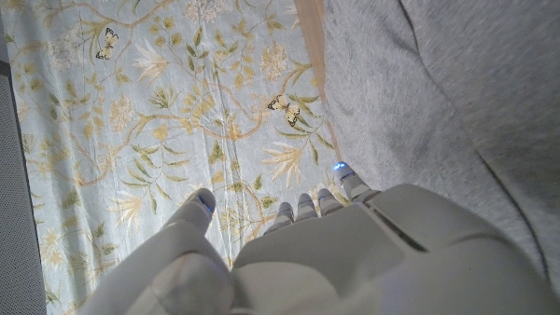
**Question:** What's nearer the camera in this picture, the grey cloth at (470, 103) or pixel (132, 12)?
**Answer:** The grey cloth at (470, 103) is nearer.

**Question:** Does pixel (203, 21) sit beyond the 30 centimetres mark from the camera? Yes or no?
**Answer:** Yes

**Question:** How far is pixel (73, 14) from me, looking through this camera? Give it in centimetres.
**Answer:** 61.0 centimetres.

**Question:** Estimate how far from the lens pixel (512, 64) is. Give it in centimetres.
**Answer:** Roughly 9.4 centimetres.

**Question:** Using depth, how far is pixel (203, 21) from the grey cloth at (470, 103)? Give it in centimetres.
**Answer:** Roughly 63.8 centimetres in a straight line.

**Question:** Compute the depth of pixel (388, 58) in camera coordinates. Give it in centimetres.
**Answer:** The camera is 16.6 centimetres from pixel (388, 58).

